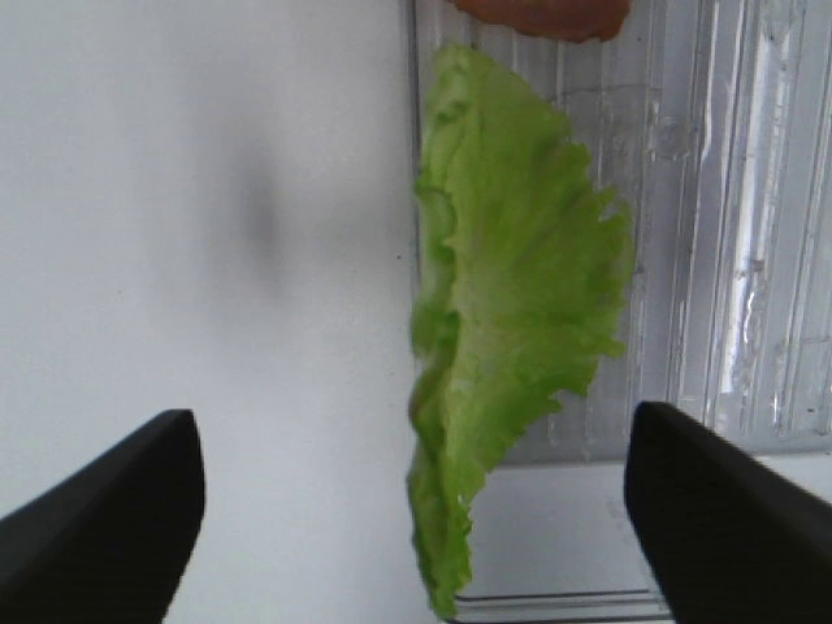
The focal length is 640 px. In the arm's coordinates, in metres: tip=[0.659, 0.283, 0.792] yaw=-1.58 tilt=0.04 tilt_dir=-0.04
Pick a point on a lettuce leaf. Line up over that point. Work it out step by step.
Lettuce leaf: pixel (514, 339)
Going straight down, the gripper lands at: (409, 327)
Gap right in the picture ≈ 0.027 m
Gap up in the picture ≈ 0.002 m
Picture right, in the arm's axes = (cos(yaw), sin(yaw)) = (cos(-1.58), sin(-1.58)) = (-0.009, -1.000)
Picture up, in the arm's axes = (-sin(yaw), cos(yaw)) = (1.000, -0.009)
Move = gap right × picture right + gap up × picture up = 0.027 × (-0.009, -1.000) + 0.002 × (1.000, -0.009) = (0.002, -0.027) m
Target = tip + move = (0.659, 0.283) + (0.002, -0.027) = (0.661, 0.256) m
Length of the move = √(0.002² + (-0.027)²) = 0.027 m
Already lined up (within 0.02 m)? 0.027 ≥ 0.02, so no
